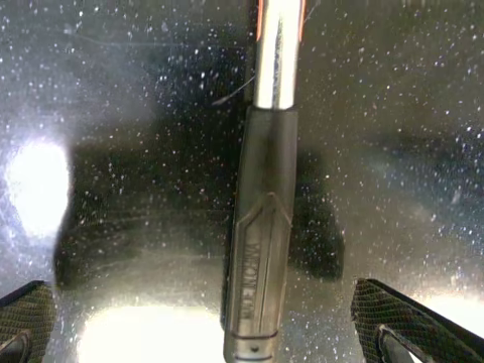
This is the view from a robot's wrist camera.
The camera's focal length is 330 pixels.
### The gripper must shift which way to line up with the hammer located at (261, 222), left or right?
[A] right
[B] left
[A]

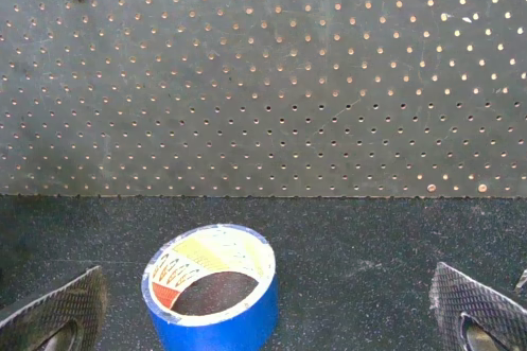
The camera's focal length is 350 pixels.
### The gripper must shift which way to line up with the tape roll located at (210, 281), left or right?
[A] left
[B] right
[A]

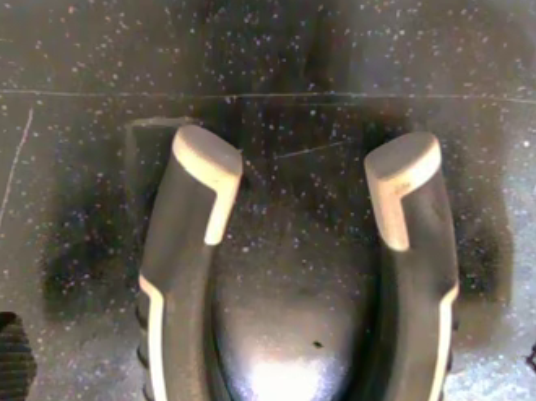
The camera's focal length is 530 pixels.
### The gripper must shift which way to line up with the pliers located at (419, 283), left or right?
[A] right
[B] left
[A]

